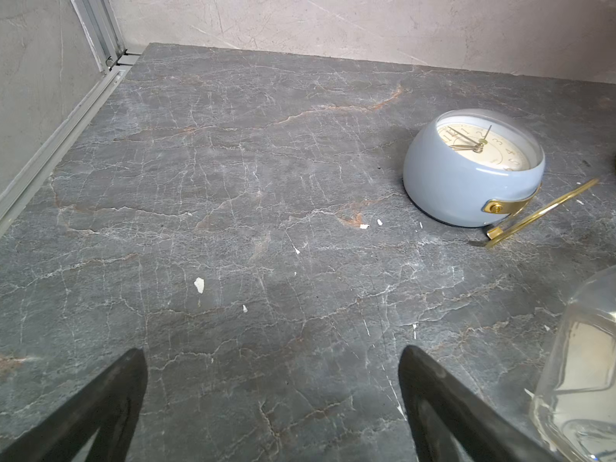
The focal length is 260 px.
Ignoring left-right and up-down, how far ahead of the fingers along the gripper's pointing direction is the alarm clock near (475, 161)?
11.7 centimetres
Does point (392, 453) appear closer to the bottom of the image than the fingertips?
yes
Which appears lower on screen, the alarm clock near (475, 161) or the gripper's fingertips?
the gripper's fingertips
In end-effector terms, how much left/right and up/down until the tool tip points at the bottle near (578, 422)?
right 16.4 centimetres / down 6.7 centimetres
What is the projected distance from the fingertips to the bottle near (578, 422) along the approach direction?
1.5 centimetres
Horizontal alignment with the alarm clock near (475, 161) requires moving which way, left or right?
right
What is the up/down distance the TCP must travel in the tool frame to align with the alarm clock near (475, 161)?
up 4.0 centimetres
